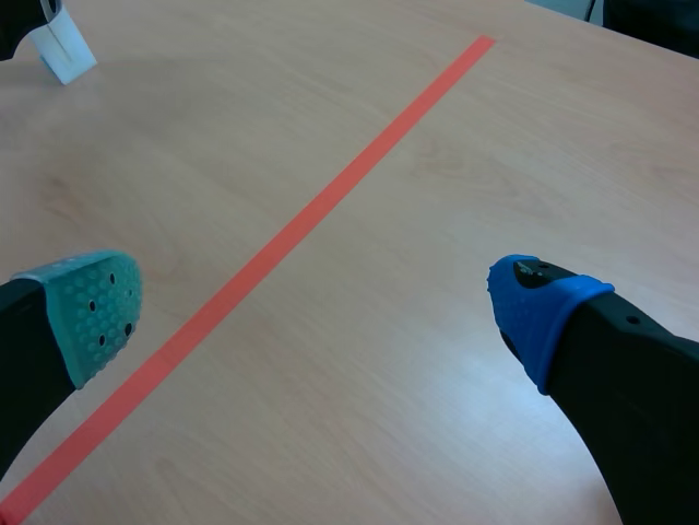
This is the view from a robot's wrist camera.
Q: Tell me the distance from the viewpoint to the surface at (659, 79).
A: Around 457 mm.
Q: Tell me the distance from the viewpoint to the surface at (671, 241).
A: Around 354 mm.
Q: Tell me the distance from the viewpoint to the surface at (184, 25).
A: Around 518 mm.
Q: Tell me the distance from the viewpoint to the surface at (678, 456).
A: Around 66 mm.
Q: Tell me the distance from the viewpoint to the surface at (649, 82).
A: Around 454 mm.
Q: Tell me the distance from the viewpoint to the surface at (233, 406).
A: Around 291 mm.
